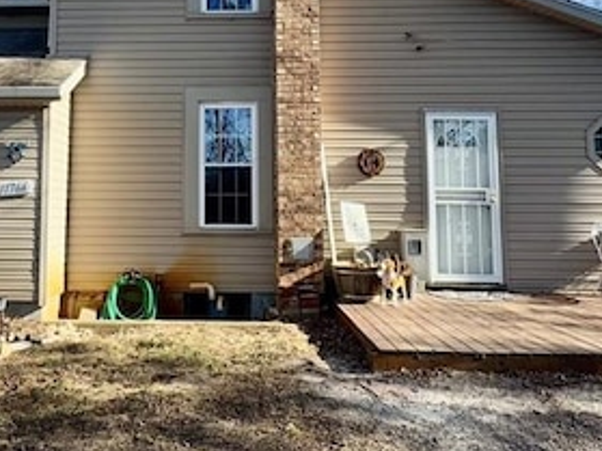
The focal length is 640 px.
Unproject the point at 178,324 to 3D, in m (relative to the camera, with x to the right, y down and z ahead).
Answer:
(-1.40, 1.08, 7.13)

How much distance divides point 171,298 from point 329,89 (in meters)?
3.42

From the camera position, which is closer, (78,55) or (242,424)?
(242,424)

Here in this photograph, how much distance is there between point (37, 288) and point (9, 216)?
909 millimetres

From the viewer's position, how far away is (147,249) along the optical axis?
8160mm

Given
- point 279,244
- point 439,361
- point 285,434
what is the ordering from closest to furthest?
point 285,434 < point 439,361 < point 279,244

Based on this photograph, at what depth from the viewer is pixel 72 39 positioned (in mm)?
8011

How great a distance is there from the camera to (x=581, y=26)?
8.64m

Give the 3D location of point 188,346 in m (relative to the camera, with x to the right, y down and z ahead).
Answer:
(-1.11, 1.14, 6.23)

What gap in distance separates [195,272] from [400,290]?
253 centimetres

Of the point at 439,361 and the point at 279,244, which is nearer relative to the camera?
the point at 439,361

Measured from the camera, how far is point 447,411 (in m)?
4.83

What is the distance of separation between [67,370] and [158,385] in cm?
93

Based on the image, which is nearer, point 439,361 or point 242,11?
point 439,361

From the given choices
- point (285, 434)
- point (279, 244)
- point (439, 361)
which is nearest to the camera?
point (285, 434)

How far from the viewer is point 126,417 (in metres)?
4.40

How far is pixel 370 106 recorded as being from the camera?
8522 mm

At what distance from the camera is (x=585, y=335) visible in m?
6.42

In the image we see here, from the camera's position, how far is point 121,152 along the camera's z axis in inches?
319

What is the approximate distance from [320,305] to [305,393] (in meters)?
2.79

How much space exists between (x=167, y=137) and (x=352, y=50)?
8.95 feet

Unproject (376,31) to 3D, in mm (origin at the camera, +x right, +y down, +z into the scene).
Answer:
(975, -2612, 8501)

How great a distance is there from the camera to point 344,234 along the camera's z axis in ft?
27.4
